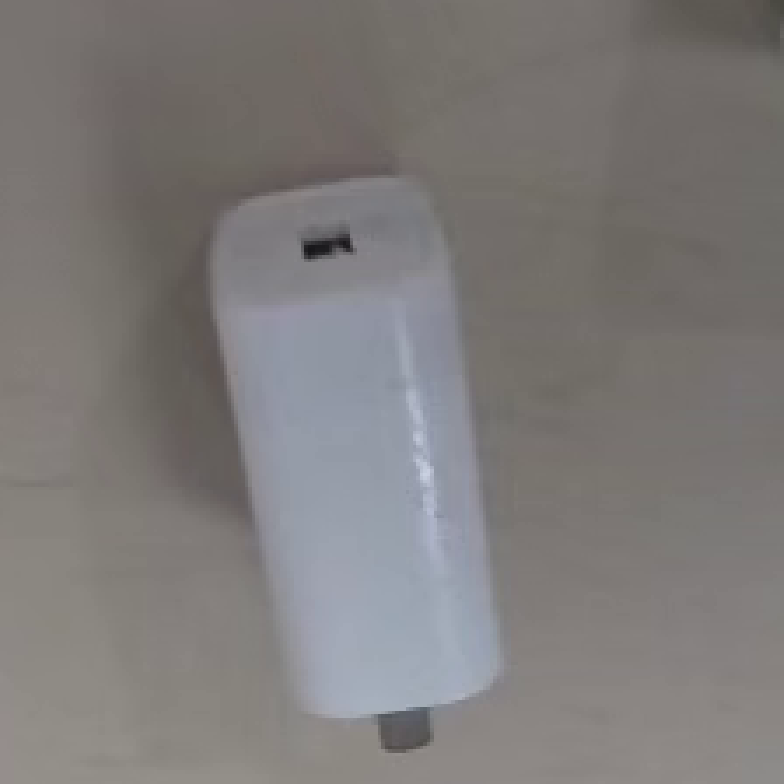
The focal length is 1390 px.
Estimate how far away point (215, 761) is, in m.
0.188
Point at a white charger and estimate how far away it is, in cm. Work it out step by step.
Location: (362, 442)
Endpoints: (250, 488), (476, 443)
Size in pixels = sqrt((476 - 250)^2 + (488 - 443)^2) = 230 px
True size: about 2.3 cm
Depth = focal length * true size / size in pixels = 1390 * 2.3 / 230 = 13.9 cm
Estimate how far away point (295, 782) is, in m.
0.189
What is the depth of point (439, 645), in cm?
14.7
